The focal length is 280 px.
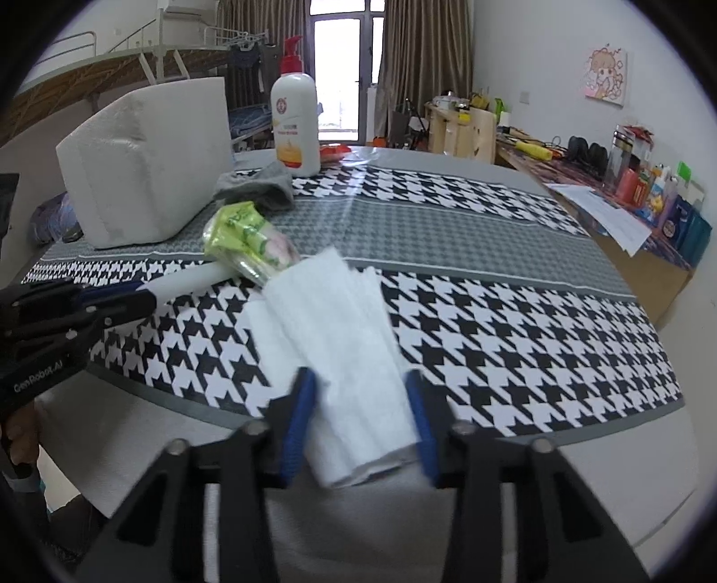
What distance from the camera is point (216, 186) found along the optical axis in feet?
0.702

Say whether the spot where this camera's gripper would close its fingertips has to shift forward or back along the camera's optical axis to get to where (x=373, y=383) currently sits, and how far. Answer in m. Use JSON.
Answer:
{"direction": "back", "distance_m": 0.018}

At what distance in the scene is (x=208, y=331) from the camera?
0.485ft

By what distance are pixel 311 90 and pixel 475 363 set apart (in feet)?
1.059

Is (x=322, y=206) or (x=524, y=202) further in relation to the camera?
(x=524, y=202)

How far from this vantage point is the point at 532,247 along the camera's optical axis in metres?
0.223

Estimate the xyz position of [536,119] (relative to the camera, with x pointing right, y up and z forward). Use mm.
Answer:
(1106, 1168, 1148)

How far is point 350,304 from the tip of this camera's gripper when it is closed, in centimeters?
3.8

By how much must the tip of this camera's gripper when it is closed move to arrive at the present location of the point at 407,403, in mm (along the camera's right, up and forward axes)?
(18, -3, -24)

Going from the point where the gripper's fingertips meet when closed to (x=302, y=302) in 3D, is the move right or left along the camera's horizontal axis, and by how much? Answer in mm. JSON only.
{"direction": "left", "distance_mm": 29}

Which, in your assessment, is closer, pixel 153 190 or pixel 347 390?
pixel 347 390

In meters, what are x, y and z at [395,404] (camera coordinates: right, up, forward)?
(0.014, -0.040, 0.105)

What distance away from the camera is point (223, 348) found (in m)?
0.140

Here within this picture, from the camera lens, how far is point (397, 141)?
2770mm

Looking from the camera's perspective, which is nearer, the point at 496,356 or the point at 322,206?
the point at 496,356

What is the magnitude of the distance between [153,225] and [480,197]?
368 mm

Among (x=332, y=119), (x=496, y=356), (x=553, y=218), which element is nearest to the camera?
(x=496, y=356)

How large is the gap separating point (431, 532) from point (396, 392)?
63mm

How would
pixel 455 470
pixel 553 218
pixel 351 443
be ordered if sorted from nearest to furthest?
pixel 455 470, pixel 351 443, pixel 553 218

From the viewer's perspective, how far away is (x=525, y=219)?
26.7cm

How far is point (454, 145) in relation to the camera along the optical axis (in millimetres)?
1327

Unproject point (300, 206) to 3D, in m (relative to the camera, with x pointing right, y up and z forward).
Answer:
(-0.060, 0.101, 0.263)

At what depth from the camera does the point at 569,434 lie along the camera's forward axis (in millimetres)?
102

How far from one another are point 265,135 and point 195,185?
3.353 m

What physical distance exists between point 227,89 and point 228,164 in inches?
155.70

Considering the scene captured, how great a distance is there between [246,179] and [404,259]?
0.565ft

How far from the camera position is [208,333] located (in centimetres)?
14.7
